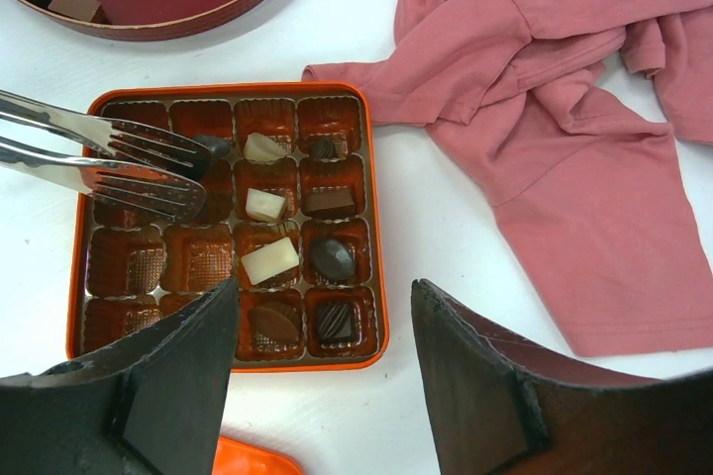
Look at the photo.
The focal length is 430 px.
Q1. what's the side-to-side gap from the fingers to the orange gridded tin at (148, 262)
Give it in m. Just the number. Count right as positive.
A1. -0.120

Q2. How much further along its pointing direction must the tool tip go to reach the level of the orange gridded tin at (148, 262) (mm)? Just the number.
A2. 87

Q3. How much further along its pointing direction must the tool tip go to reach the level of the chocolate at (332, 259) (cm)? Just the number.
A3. 8.9

